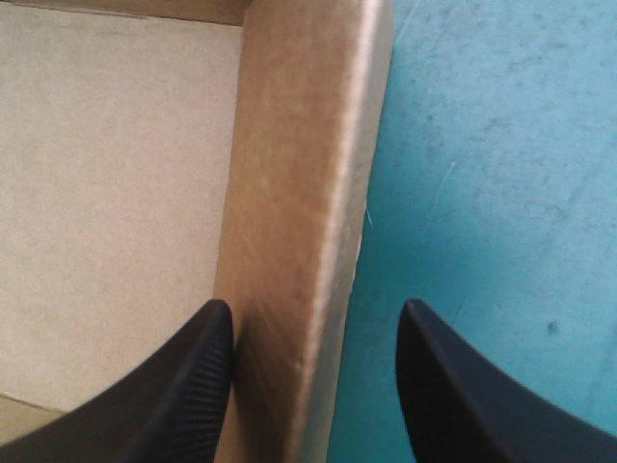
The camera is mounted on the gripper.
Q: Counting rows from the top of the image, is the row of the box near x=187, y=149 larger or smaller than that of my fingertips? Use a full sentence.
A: The row number is smaller for the box near x=187, y=149.
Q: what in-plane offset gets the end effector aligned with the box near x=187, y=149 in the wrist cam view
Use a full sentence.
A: Before approaching the box, the arm must first move 5.1 centimeters left and 2.7 centimeters up.
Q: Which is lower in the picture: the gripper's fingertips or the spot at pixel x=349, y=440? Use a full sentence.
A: In the picture, the spot at pixel x=349, y=440 appears lower than the gripper's fingertips.
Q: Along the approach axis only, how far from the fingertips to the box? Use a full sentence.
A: Looking down the gripper's axis, the fingertips are behind the box by 8.7 centimeters.
